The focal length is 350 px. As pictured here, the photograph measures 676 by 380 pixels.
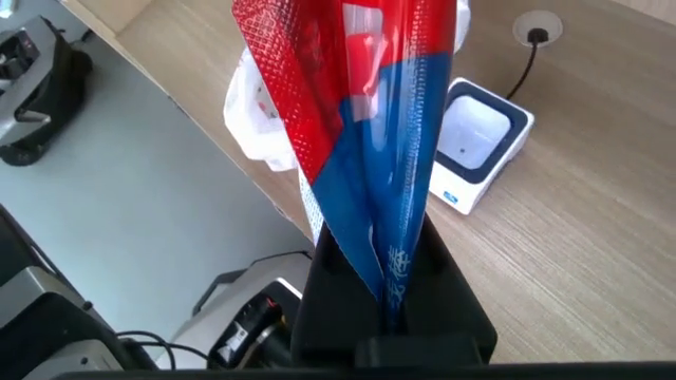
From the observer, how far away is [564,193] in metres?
0.38

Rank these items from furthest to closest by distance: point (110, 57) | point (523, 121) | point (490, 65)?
point (110, 57)
point (490, 65)
point (523, 121)

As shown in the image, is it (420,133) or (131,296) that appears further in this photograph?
(131,296)

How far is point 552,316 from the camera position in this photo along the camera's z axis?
13.60 inches

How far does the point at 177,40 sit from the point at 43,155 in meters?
1.47

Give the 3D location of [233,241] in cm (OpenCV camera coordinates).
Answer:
(-37.1, 19.6, 123.2)

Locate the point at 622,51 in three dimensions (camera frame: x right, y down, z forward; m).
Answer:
(0.346, -0.164, 0.419)

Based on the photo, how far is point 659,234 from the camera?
349 mm

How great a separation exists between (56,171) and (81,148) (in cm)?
14.8

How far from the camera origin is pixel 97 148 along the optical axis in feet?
5.01

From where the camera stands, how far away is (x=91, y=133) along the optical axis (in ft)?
5.13

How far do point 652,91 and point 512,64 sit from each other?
152mm

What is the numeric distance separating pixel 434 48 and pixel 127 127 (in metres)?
1.77

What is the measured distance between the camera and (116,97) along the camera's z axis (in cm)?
161.1

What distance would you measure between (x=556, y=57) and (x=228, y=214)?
43.69 inches

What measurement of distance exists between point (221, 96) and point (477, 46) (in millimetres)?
375

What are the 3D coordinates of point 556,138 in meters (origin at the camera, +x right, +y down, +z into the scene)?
(0.254, -0.055, 0.402)

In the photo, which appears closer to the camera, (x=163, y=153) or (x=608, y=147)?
(x=608, y=147)

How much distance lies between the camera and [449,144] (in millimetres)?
363

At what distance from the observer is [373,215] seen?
0.270ft

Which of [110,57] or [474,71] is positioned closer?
[474,71]

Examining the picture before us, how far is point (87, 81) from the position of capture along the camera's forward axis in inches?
66.24

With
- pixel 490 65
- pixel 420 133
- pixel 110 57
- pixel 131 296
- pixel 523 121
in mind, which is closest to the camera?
pixel 420 133
